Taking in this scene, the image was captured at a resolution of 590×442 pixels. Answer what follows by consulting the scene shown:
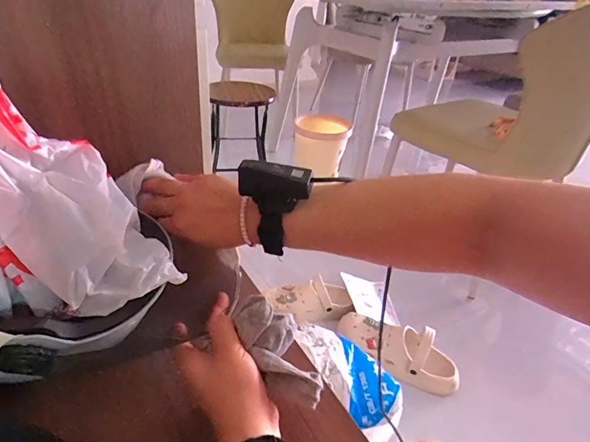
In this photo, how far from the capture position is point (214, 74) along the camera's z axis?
2.135 meters

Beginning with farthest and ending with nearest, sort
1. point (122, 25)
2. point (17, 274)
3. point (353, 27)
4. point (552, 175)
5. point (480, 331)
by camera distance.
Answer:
point (353, 27), point (552, 175), point (480, 331), point (122, 25), point (17, 274)

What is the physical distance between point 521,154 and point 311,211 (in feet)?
4.280

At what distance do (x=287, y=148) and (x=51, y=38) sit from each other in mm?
1677

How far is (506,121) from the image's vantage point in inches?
48.87

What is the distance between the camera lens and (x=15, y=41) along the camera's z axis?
14.78 inches

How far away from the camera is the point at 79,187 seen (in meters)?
0.322

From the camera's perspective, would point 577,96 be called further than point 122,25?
Yes

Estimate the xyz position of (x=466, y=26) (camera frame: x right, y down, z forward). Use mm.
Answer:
(696, -800, 1653)

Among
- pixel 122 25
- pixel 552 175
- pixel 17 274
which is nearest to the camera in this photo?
pixel 17 274

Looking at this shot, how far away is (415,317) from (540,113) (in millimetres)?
730

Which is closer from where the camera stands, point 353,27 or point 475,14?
point 475,14

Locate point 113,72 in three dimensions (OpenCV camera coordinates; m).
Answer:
(-0.214, -0.175, 0.437)

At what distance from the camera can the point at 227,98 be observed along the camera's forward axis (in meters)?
1.402

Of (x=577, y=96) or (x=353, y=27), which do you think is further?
(x=353, y=27)

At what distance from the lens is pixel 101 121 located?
0.452 m

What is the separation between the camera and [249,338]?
0.351 metres

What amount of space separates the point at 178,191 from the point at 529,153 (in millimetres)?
1370

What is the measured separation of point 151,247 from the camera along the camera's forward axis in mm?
382

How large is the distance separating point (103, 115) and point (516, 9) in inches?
69.81

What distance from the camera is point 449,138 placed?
123.7cm

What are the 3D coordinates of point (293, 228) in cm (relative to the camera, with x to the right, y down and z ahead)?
(-0.2, 0.8, 39.3)

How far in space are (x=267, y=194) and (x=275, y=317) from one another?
12.0cm
